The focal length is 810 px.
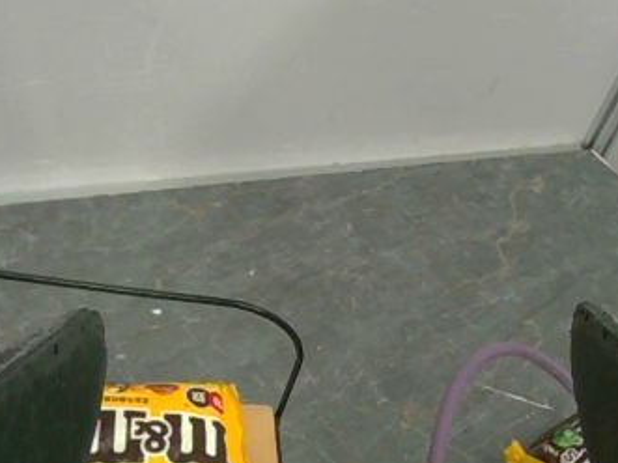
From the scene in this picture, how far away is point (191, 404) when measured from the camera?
0.373m

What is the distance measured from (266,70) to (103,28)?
16.3 centimetres

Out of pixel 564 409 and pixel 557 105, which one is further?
pixel 557 105

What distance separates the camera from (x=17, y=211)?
711mm

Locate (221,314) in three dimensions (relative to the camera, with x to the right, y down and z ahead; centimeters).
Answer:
(-7.2, 6.9, 67.8)

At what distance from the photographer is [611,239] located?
2.934ft

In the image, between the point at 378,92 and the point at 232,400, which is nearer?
the point at 232,400

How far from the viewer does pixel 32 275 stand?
0.660 meters

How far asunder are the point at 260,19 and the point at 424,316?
30.9 centimetres

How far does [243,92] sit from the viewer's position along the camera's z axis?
784mm

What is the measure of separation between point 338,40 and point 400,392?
13.74 inches

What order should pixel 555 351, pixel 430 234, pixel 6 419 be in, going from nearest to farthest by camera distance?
pixel 6 419 → pixel 555 351 → pixel 430 234

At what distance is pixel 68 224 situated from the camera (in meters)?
0.715

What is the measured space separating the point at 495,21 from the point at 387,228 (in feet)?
0.849

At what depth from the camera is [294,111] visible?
82.5 centimetres

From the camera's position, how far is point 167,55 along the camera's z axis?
0.722 m

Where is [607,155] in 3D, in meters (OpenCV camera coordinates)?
(0.400, -0.101, 1.061)

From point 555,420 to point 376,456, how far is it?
6.74 inches

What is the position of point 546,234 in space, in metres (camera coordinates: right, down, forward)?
(0.260, 0.003, 0.873)

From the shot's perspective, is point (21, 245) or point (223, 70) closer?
point (21, 245)

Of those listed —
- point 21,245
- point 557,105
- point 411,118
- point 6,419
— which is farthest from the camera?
point 557,105

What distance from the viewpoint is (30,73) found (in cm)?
67.9

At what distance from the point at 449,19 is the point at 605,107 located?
0.330m
